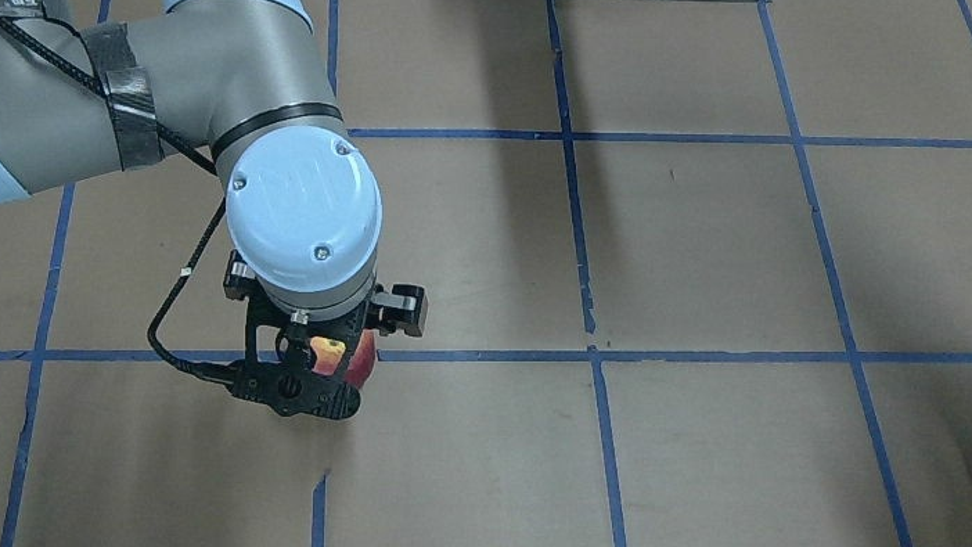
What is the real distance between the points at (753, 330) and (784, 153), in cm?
20.8
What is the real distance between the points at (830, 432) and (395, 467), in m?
0.38
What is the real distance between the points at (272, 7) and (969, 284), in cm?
74.3
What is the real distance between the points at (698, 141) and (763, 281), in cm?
16.3
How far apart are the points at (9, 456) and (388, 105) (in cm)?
47.9
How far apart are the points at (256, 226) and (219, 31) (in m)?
0.12
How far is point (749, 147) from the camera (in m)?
0.99
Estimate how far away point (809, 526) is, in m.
0.80
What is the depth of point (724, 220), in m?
0.94
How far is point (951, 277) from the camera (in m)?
0.92
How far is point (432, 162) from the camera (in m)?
0.95
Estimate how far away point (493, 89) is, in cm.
100.3
